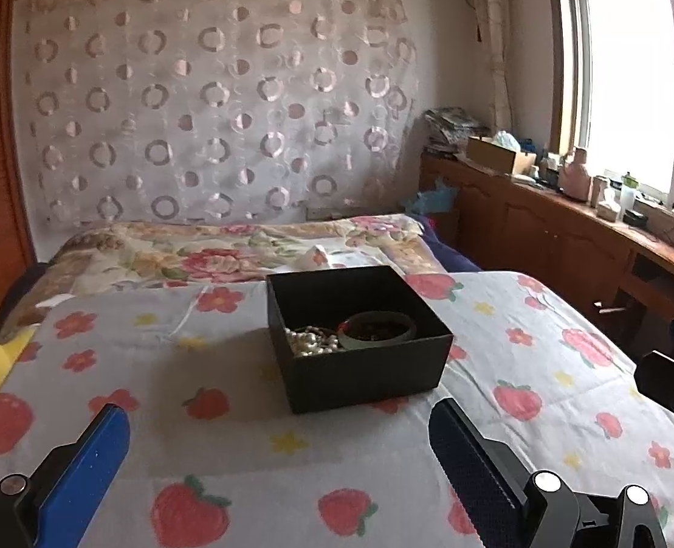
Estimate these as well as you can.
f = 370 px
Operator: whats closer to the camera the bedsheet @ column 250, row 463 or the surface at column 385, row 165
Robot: the bedsheet @ column 250, row 463
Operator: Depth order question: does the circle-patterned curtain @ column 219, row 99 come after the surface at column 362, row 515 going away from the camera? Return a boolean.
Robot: true
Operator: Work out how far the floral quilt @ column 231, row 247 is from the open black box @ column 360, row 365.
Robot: 42.8 inches
